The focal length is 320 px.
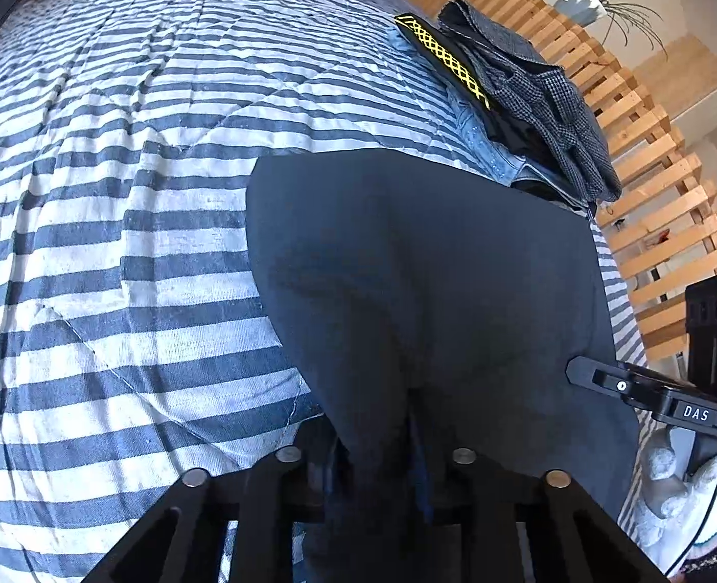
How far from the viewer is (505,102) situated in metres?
0.18

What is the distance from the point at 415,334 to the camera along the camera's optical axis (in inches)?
5.45

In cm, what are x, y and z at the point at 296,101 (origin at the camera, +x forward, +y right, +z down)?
(19.1, -4.5, -13.4)

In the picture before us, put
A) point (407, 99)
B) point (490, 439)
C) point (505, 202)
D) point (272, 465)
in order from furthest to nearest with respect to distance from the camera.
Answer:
point (407, 99) → point (505, 202) → point (490, 439) → point (272, 465)

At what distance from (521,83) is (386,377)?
0.696 feet

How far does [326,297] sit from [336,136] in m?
0.13

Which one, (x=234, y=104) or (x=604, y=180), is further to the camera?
(x=604, y=180)

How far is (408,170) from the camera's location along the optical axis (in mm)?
160

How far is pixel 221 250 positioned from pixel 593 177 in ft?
0.95

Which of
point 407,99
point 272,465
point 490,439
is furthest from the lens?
point 407,99

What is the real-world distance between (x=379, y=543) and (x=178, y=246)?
0.464ft

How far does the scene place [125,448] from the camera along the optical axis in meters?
0.08

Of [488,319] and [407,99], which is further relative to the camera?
[407,99]

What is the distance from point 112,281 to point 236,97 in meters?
0.14

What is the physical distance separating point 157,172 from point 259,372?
0.11 meters

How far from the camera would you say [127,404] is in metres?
0.09

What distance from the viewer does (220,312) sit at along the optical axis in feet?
0.39

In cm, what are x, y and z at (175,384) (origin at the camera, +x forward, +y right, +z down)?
(10.0, -6.9, 3.3)

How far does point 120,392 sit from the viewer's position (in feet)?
0.29

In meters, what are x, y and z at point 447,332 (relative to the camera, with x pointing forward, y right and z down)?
(0.146, 0.043, 0.020)

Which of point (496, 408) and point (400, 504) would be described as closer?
point (400, 504)

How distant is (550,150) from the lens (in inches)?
8.00

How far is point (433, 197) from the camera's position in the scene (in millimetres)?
161
